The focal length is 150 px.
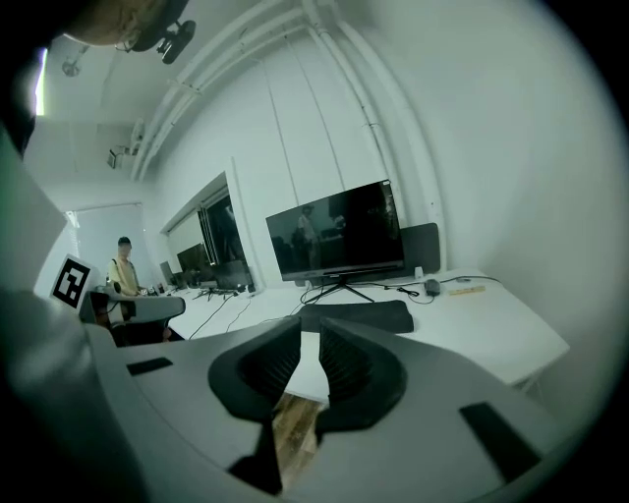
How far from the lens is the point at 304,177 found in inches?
34.94

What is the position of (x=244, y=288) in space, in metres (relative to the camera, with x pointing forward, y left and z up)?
(1.049, 0.520, -0.310)

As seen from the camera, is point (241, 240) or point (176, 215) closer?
point (241, 240)

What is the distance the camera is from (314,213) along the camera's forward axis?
66.5 cm

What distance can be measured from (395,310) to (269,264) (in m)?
0.905

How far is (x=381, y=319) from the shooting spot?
0.452 meters

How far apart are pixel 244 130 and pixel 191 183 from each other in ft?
3.093

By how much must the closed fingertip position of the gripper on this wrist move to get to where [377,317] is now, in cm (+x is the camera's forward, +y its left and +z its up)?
(36.4, -23.6, -19.5)

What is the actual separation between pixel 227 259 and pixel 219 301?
72.4 centimetres

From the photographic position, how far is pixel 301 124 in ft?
2.664

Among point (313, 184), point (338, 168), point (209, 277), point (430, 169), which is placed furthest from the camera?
point (209, 277)

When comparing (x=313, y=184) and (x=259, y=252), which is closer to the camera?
(x=313, y=184)

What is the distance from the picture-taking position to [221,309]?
0.846 m

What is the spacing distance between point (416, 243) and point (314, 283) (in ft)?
1.911

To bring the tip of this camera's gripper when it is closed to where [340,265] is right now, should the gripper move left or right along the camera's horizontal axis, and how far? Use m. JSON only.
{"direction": "right", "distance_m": 0.134}

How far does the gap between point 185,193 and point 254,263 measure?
53.92 inches

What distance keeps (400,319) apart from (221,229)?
182.7 centimetres

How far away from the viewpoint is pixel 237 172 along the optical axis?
106.7 centimetres

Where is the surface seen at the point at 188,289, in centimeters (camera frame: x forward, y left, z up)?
(167.4, 173.3, -58.3)

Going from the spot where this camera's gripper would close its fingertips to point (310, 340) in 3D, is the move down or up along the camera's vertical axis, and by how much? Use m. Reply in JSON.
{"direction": "down", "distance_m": 0.260}

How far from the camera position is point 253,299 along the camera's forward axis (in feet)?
3.083

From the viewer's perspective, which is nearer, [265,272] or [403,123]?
[403,123]

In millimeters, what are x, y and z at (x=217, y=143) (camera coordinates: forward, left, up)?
(1095, 900, 982)

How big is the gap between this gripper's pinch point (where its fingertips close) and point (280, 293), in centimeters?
88.9

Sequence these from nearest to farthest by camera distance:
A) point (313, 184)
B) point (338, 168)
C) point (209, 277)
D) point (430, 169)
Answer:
1. point (430, 169)
2. point (338, 168)
3. point (313, 184)
4. point (209, 277)

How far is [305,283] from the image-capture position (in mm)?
891

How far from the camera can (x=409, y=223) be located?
2.273 ft
